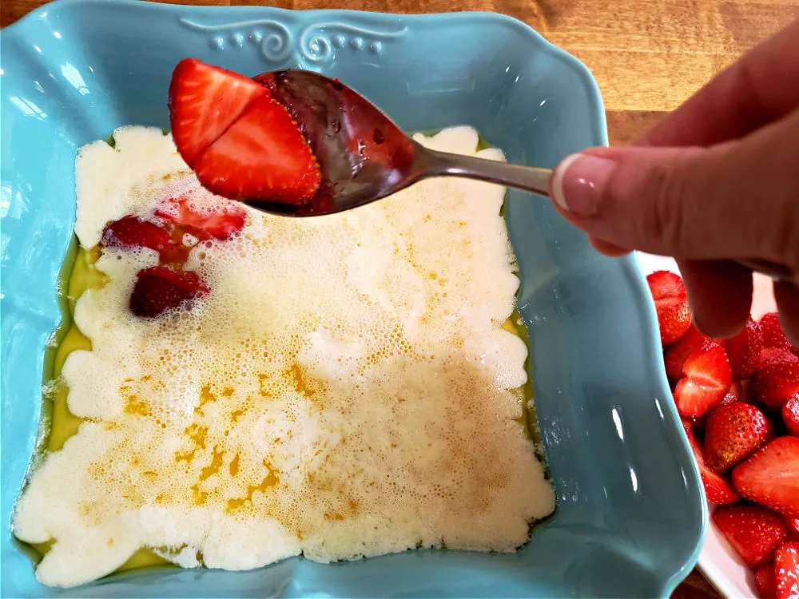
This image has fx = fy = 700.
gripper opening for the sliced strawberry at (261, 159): 0.031 m
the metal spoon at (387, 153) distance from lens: 0.191 m
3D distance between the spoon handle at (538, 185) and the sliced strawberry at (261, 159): 0.074 m
